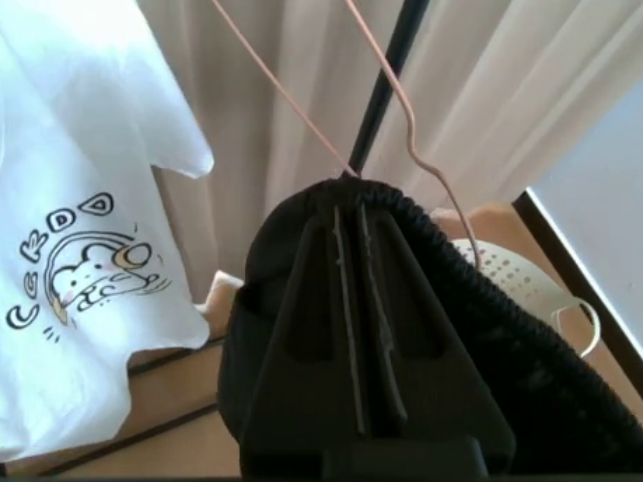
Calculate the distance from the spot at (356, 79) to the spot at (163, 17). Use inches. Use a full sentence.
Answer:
The distance of the spot at (356, 79) from the spot at (163, 17) is about 13.5 in.
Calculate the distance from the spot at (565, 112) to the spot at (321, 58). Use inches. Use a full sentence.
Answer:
The distance of the spot at (565, 112) from the spot at (321, 58) is about 31.4 in.
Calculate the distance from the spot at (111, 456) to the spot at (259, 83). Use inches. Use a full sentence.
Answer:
The distance of the spot at (111, 456) from the spot at (259, 83) is about 38.6 in.
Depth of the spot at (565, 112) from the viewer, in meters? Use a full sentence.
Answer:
The range from the camera to the spot at (565, 112) is 1.224 m.
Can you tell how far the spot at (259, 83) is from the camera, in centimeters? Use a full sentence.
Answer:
The spot at (259, 83) sits 67.7 cm from the camera.
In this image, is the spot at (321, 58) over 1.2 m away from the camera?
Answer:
No
